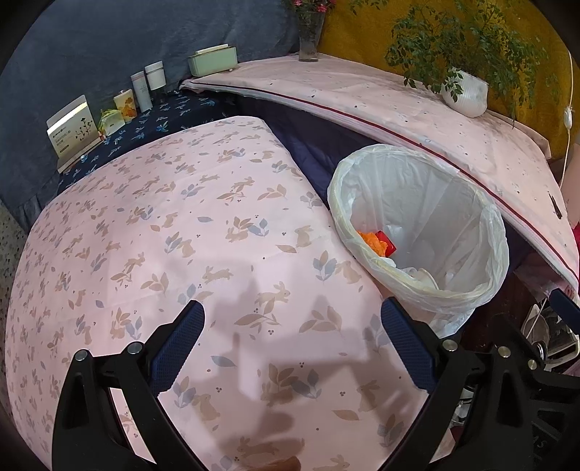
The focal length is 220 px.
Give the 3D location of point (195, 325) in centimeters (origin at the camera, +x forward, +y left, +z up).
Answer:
(9.8, 4.7, -4.5)

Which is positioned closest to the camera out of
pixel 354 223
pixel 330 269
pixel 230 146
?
pixel 330 269

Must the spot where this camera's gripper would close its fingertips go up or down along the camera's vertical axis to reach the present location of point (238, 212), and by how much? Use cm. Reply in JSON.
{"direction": "up", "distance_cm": 6.1}

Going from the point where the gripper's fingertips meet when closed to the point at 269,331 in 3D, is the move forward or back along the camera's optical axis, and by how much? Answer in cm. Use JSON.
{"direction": "forward", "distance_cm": 3.6}

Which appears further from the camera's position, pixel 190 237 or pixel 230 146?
pixel 230 146

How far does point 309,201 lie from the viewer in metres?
0.25

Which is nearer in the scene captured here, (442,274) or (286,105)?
(442,274)

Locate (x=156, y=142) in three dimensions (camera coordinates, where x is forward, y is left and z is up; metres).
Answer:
(0.388, 0.291, 0.199)

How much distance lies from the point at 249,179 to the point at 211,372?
22.7 cm

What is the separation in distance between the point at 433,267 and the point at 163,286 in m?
0.42

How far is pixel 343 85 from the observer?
48.8 centimetres

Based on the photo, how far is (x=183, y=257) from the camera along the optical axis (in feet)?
0.69

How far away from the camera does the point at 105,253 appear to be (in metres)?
0.21

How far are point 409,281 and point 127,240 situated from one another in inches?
12.36

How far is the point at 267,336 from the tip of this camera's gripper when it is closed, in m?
0.06

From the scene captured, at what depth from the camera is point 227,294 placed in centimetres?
18.7

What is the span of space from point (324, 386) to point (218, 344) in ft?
0.29

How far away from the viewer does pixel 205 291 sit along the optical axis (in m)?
0.19

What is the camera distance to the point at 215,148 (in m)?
0.34

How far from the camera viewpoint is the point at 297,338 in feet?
0.53

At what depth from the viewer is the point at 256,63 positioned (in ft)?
2.58

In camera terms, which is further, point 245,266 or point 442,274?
point 442,274

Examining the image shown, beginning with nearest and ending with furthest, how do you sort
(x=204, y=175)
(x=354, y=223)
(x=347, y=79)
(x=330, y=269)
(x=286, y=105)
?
(x=330, y=269), (x=204, y=175), (x=354, y=223), (x=286, y=105), (x=347, y=79)

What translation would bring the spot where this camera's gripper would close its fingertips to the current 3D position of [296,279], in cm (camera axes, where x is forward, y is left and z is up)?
(6.2, -0.5, -0.4)

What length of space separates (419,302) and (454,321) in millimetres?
141

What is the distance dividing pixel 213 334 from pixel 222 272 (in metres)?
0.06

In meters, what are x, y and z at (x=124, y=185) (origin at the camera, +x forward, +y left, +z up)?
(0.302, 0.288, 0.086)
